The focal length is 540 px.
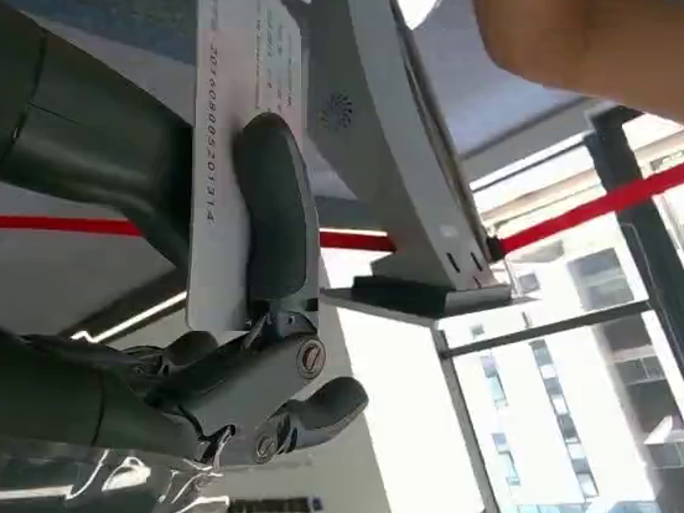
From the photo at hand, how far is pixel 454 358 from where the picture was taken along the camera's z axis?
3.750 meters

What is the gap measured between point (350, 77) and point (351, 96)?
0.138 feet

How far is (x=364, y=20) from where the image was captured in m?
1.256

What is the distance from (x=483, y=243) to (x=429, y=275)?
381 millimetres

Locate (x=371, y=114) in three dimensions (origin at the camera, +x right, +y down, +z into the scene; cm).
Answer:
(5.9, -30.8, 117.3)

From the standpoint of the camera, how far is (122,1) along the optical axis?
1.403 m

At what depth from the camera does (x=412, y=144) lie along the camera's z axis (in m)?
1.227

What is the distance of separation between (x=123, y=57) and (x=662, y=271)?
2718 mm

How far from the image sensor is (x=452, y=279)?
106.7cm

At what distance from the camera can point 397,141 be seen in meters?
1.180

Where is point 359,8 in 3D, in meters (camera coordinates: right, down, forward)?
(0.039, -0.578, 1.249)

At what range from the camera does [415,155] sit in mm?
1219

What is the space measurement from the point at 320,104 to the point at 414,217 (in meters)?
0.376

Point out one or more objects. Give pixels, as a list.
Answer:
- white card [227, 136]

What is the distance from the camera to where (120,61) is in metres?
1.629

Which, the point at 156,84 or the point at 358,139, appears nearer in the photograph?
the point at 358,139
